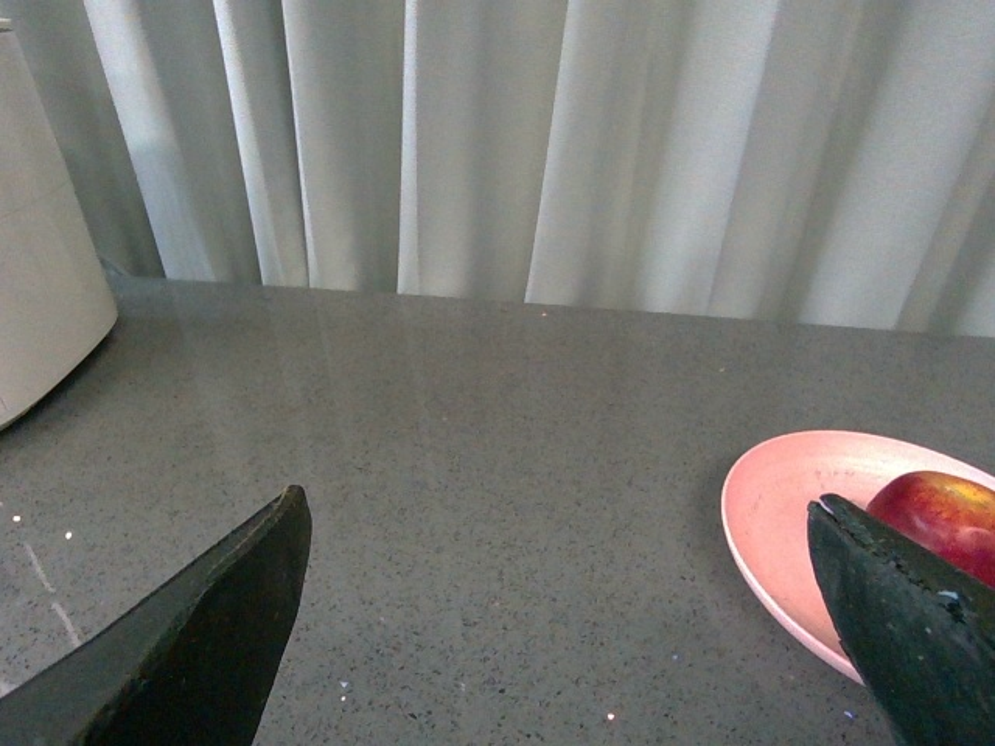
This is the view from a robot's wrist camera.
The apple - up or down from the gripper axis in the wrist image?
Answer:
down
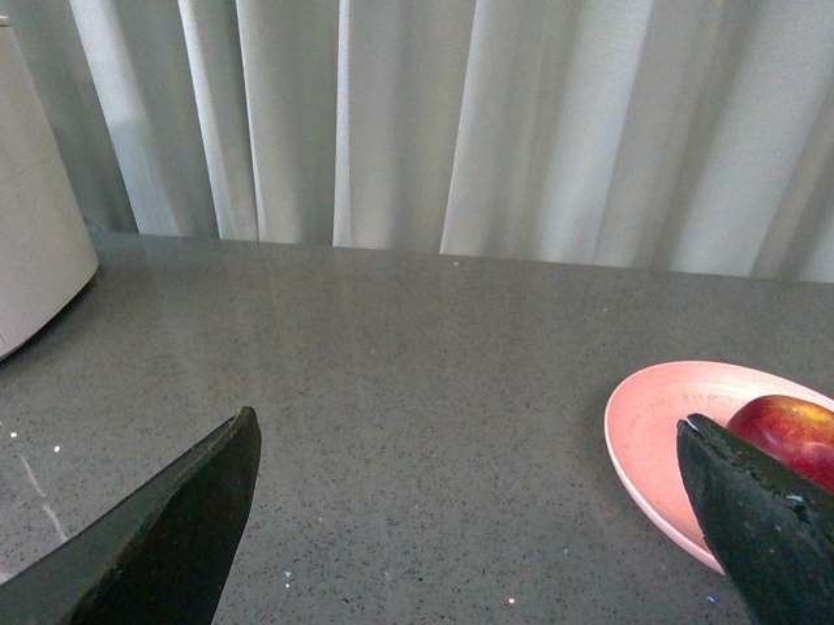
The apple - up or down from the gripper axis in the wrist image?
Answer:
down
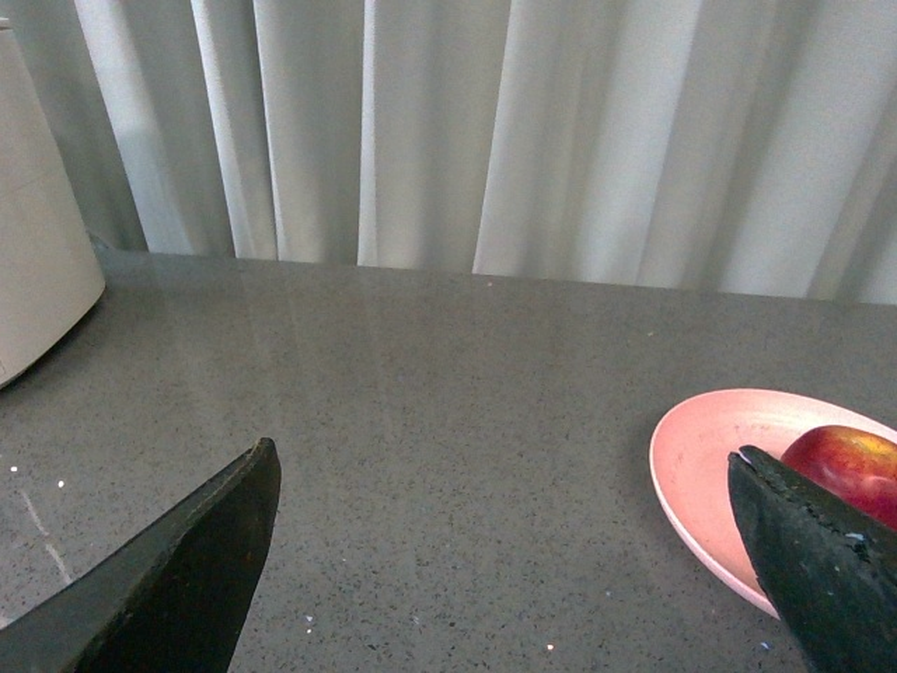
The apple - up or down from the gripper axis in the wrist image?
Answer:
down
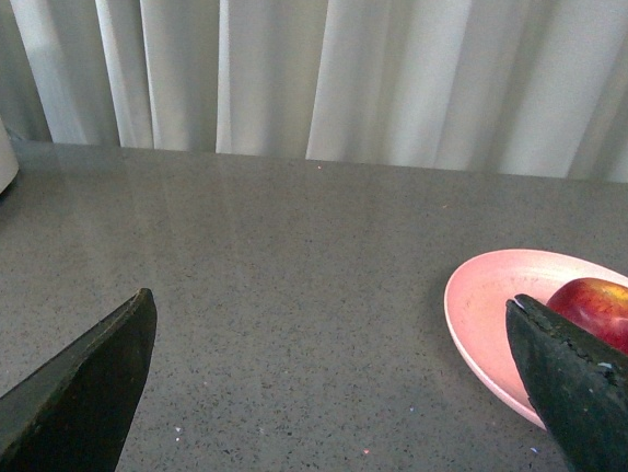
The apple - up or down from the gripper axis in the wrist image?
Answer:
down
